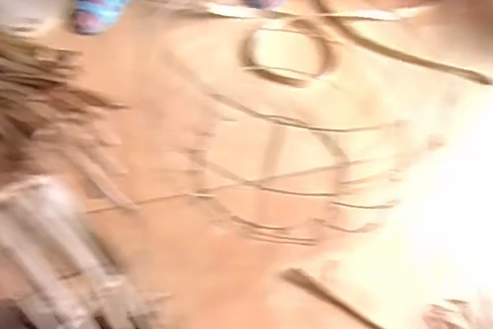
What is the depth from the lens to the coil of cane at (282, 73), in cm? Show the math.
Edges: (239, 53), (337, 53)
True size across the line of sight ≈ 23.7 cm
Apparent size = 337 − 239 = 98 px
Focal length ≈ 570 px
Depth = focal length × true size ÷ apparent size = 570 × 23.7 ÷ 98 = 137.8 cm
